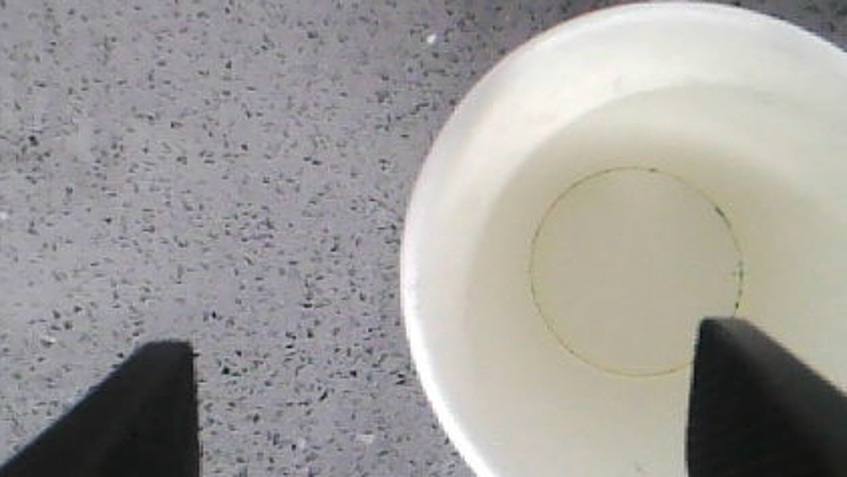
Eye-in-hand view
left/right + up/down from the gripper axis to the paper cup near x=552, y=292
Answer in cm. It's 3.5 cm to the right and 7.1 cm down.
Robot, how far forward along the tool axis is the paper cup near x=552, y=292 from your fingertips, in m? I'd say 0.146 m.
